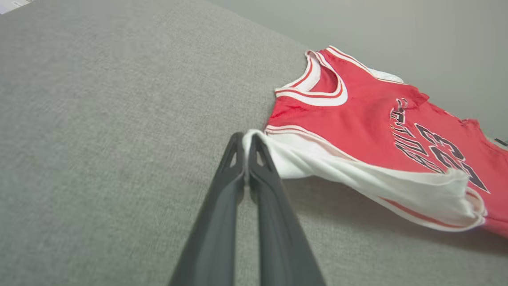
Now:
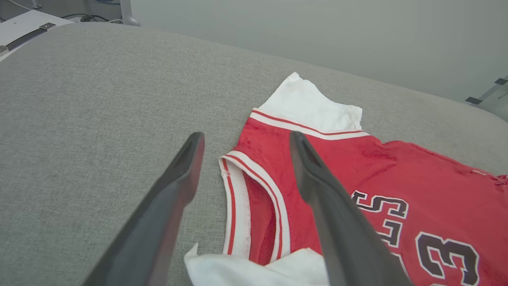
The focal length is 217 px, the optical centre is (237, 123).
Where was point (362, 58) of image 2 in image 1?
[400, 78]
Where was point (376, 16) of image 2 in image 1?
[425, 37]
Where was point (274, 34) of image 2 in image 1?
[317, 36]
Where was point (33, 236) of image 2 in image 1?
[73, 176]
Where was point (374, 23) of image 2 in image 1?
[421, 44]
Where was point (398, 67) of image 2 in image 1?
[434, 95]
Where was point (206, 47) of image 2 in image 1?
[261, 28]
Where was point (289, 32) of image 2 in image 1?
[333, 36]
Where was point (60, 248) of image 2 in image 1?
[104, 196]
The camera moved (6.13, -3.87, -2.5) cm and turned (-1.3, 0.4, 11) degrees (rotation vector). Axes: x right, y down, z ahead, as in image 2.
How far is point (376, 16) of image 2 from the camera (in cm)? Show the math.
Same point in image 1: (425, 37)
Lens distortion: too large to triangulate
Depth by eye ≈ 56.4 cm
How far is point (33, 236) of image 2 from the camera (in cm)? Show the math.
Same point in image 1: (73, 176)
Lens distortion: too large to triangulate
Depth by eye ≈ 15.9 cm
